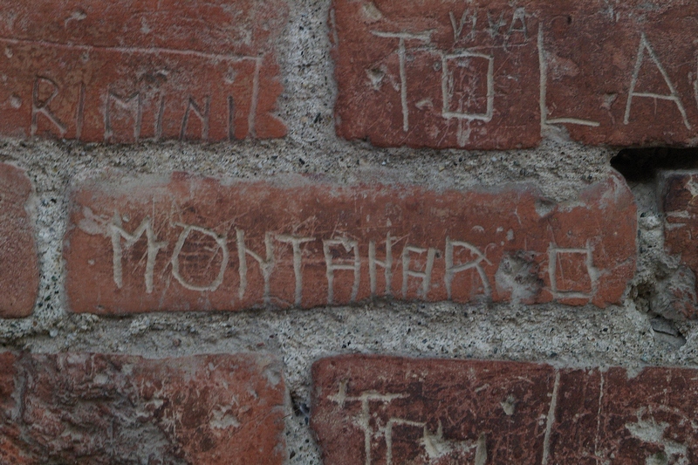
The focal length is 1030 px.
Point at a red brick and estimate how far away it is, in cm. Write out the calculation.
Location: (343, 239)
Endpoints: (64, 252), (631, 243)
Size in the image = √((631 - 64)² + (252 - 243)²) = 567 px
Actual size ≈ 25.5 cm
Depth = focal length · actual size / size in the image = 1030 · 25.5 / 567 = 46.3 cm
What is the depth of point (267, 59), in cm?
46.4
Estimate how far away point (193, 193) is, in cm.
46.1
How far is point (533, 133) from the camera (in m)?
0.466
